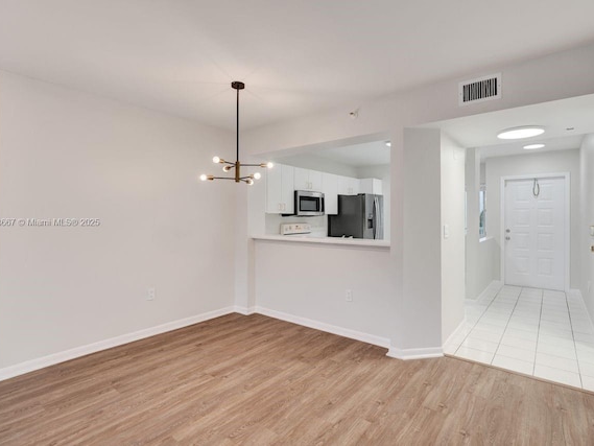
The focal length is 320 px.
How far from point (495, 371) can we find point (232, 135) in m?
3.99

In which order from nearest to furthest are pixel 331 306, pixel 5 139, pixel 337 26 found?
pixel 337 26
pixel 5 139
pixel 331 306

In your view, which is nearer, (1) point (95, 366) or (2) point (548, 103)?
(2) point (548, 103)

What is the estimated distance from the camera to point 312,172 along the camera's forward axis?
534 centimetres

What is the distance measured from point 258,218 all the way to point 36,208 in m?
2.39

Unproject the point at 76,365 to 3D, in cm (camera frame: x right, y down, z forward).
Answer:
(-195, 126, 291)

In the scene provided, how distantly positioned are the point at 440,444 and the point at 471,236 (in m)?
3.70

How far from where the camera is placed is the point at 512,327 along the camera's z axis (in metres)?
3.78

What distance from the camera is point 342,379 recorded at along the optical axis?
2629 mm

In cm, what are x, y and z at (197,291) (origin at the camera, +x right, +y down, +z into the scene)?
(-123, 86, 406)

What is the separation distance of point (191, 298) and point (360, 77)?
3108 mm

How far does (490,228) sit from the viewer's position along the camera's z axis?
6245 mm

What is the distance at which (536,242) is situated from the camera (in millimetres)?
5818

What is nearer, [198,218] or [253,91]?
[253,91]

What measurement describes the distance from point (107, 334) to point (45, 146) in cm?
185

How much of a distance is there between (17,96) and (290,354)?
326 cm

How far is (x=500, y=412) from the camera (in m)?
2.18

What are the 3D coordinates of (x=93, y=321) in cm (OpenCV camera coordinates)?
(-197, 95, 317)

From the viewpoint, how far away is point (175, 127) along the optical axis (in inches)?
150

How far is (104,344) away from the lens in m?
3.25

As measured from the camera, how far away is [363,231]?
5787mm

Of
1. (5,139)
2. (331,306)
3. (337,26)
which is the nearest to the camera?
(337,26)

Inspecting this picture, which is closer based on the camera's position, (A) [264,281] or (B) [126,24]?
(B) [126,24]
